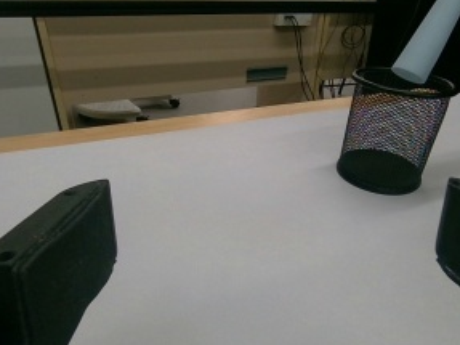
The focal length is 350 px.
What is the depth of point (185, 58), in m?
1.442
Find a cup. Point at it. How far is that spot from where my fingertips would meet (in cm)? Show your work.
Where the fingertips would meet: at (267, 194), depth ≈ 11.4 cm
Cup: at (398, 108), depth ≈ 29.1 cm
Forward = object depth − fingertip depth = 29.1 − 11.4 = 17.7 cm
Right of the fingertips ≈ 12.5 cm
Down from the fingertips ≈ -6.1 cm
Distance = √(forward² + right² + down²) = √(17.7² + 12.5² + (-6.1)²) = 22.5 cm
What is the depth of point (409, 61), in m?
0.297
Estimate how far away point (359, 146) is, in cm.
32.6
